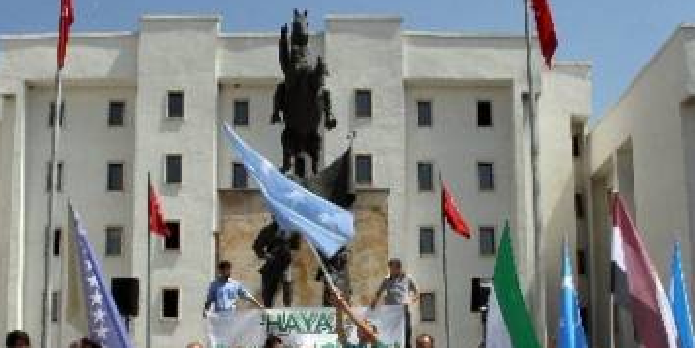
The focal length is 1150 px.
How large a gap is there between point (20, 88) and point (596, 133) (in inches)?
1021

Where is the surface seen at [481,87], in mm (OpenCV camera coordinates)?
(5904, -3838, 51133)

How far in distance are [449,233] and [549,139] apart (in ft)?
21.3

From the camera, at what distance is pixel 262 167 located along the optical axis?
14.1 metres

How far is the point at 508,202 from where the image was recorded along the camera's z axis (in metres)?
50.0

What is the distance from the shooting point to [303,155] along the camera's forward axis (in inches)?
814

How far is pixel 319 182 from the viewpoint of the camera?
19807 millimetres

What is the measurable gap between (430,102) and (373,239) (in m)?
27.0

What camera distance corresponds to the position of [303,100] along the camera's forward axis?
20.7m

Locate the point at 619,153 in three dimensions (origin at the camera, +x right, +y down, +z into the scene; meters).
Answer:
(11.72, -0.88, 49.98)

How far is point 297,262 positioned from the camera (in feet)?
67.7

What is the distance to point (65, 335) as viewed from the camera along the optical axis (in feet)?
156

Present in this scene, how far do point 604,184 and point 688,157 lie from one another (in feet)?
38.6

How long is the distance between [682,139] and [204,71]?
1983cm

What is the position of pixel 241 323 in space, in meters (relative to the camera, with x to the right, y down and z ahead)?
(-1.49, 2.09, 16.16)

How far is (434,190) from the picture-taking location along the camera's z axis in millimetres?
49904

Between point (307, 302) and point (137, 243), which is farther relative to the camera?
point (137, 243)

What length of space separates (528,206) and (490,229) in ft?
6.54

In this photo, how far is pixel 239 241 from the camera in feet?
76.6
